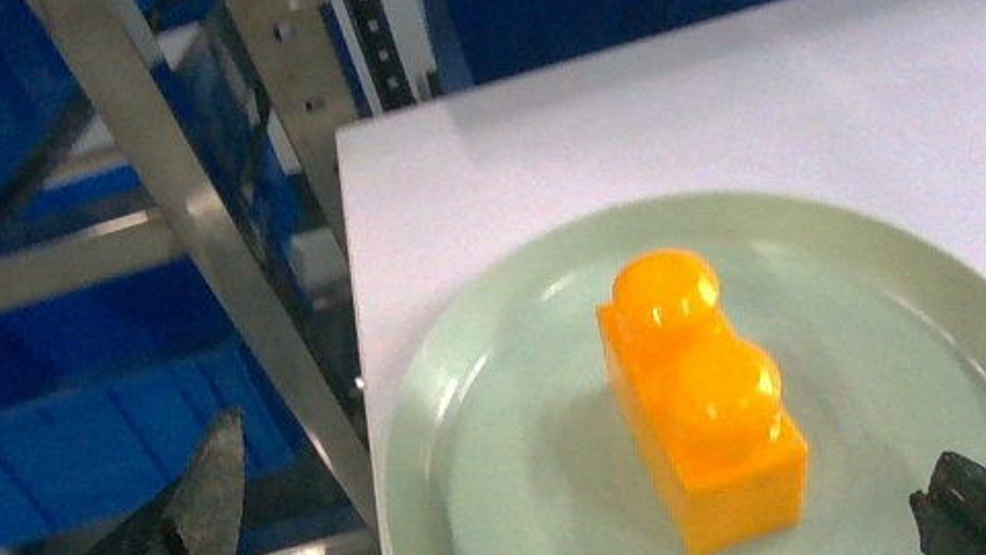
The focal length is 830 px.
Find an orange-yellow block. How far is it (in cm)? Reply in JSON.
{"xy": [724, 455], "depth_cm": 18.9}
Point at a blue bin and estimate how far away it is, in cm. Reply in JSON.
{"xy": [40, 420], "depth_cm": 78.1}
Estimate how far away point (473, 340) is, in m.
0.273
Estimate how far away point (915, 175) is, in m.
0.304
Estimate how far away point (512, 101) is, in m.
0.388
